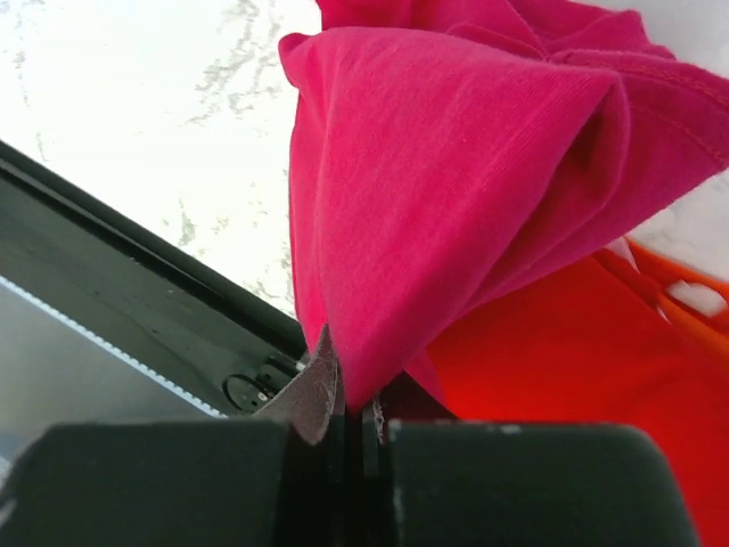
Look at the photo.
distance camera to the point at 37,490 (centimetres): 3.1
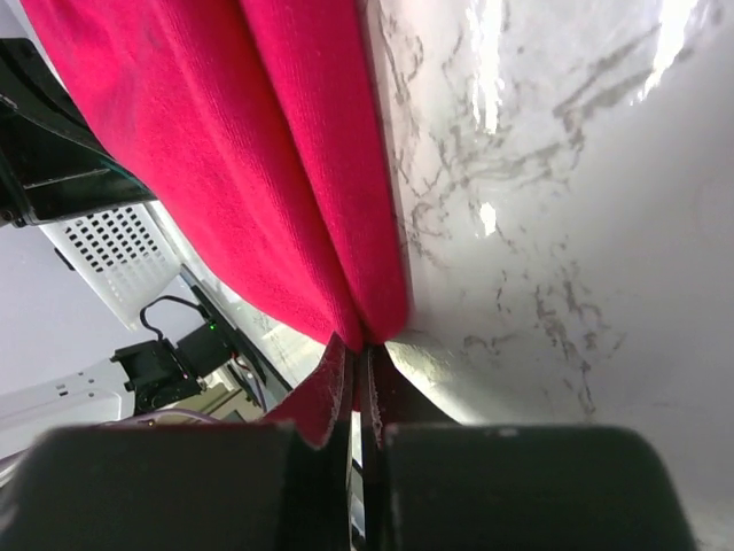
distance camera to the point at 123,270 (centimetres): 56.6
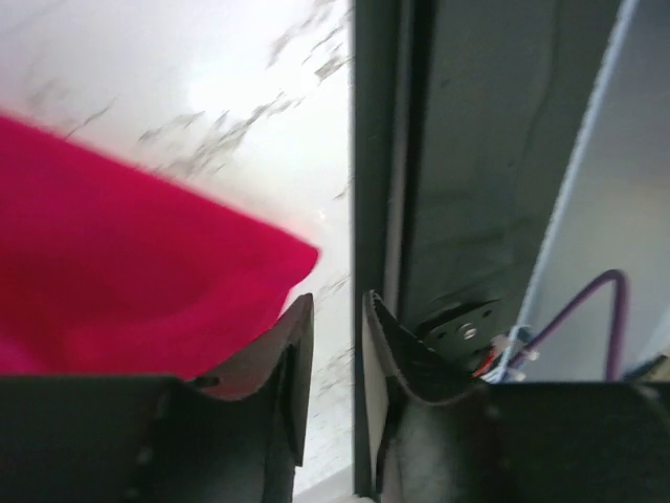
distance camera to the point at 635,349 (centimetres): 57.8
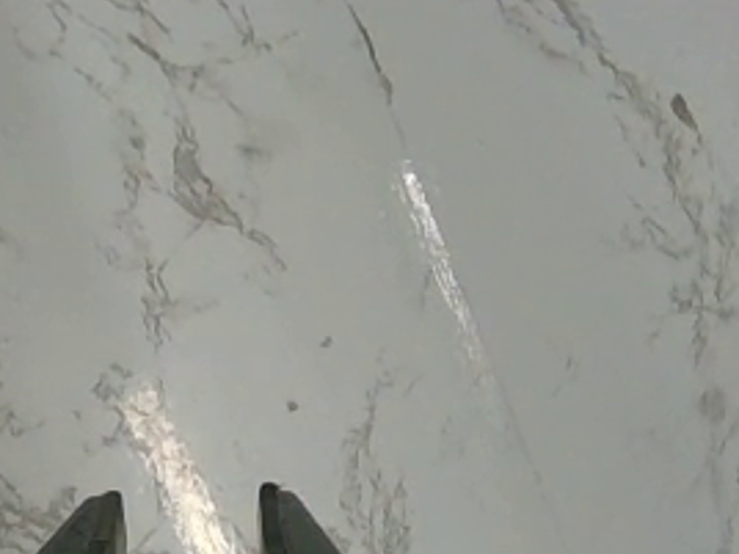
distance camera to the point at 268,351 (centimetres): 32.7
